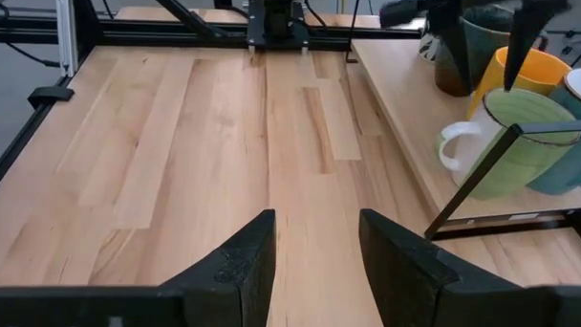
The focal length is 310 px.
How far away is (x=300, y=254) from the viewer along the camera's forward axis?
0.346 meters

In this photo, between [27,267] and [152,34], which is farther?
[152,34]

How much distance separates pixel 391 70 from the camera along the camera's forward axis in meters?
0.538

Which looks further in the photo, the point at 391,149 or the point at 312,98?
the point at 312,98

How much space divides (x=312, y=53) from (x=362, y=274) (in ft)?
1.538

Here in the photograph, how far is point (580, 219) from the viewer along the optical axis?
383 millimetres

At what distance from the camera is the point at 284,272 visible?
1.085 feet

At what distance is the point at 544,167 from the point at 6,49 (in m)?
0.931

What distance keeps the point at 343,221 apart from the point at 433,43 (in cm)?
37.1

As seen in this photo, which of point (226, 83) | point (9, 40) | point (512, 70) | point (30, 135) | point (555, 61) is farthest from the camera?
point (9, 40)

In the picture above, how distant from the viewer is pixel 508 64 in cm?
28.0

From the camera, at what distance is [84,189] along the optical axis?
0.383 meters

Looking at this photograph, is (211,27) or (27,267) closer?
(27,267)

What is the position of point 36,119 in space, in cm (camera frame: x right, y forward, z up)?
(-38.1, 46.3, 6.5)

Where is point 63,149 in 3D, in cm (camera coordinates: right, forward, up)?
(-31.2, 42.4, 1.9)

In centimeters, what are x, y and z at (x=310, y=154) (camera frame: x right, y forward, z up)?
(2.8, 45.1, 1.3)

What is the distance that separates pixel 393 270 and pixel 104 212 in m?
0.378

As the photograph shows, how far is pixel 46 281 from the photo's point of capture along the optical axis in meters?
0.307

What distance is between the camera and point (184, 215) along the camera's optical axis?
0.369m

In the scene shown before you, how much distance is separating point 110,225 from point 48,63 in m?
0.394

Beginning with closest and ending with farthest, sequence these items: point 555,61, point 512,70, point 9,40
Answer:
point 512,70 < point 555,61 < point 9,40

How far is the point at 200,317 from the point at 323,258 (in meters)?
0.321

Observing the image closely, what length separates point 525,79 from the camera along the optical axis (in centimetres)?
35.8
